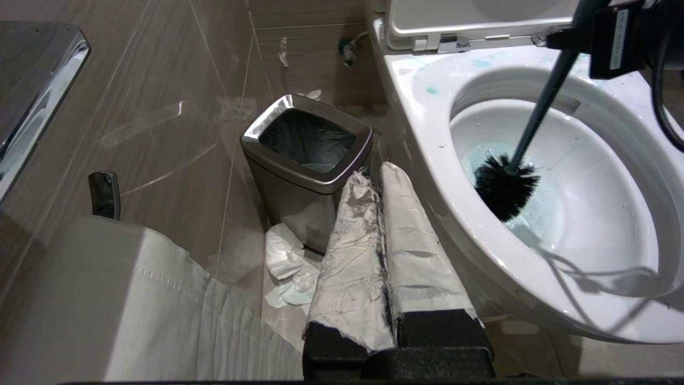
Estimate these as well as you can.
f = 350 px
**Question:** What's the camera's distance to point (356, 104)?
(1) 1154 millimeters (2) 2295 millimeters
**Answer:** (1) 1154 millimeters

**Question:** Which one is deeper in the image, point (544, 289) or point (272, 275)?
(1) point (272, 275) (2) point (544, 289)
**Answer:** (1) point (272, 275)

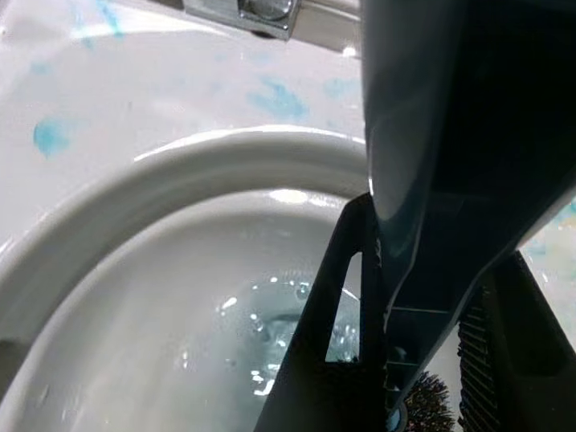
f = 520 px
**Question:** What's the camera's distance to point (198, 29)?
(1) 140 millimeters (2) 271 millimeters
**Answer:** (2) 271 millimeters

